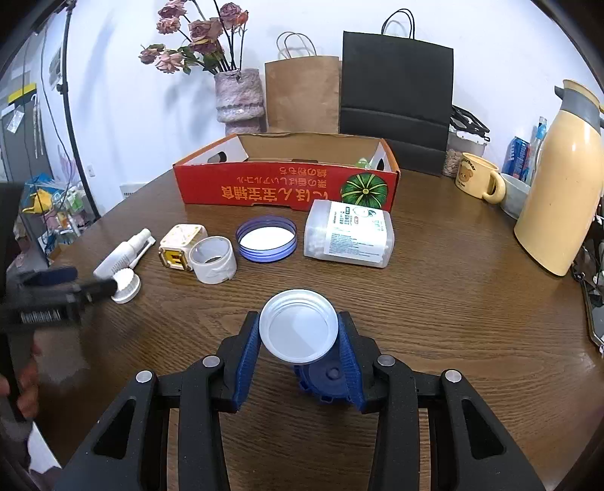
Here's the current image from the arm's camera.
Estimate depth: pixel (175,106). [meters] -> 0.631m
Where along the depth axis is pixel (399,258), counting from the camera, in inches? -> 9.3in
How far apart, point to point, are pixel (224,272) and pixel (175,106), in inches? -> 31.5in
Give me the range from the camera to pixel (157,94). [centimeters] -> 60.5cm
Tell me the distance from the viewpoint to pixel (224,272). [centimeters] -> 20.9cm
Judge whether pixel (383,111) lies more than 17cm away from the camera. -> yes
